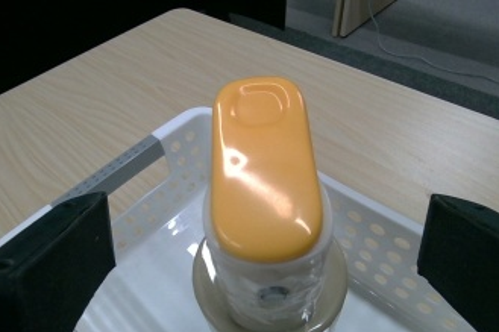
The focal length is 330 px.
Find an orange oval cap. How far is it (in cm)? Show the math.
Location: (266, 193)
Endpoints: (213, 169), (316, 169)
Span in the image = 316 - 213 = 103 px
Actual span: about 2.5 cm
Depth = focal length * actual span / span in the image = 330 * 2.5 / 103 = 8.0 cm
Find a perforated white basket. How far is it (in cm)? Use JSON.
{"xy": [143, 323], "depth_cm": 22.2}
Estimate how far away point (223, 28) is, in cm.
48.1
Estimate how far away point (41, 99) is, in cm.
40.9
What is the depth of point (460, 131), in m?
0.309
